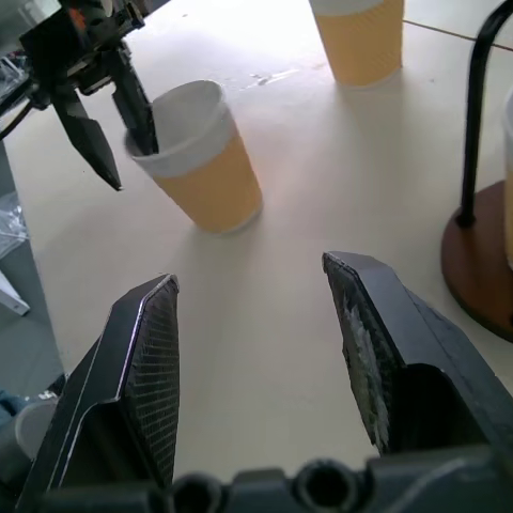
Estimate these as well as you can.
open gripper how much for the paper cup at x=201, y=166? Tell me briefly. A grasp on the paper cup at x=201, y=166 requires a jaw opening of about 0.064 m.
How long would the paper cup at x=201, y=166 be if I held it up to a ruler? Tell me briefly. The object referred to as the paper cup at x=201, y=166 is roughly 0.102 m long.
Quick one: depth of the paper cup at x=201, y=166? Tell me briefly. Seen from the camera, the paper cup at x=201, y=166 lies at a depth of 0.265 m.
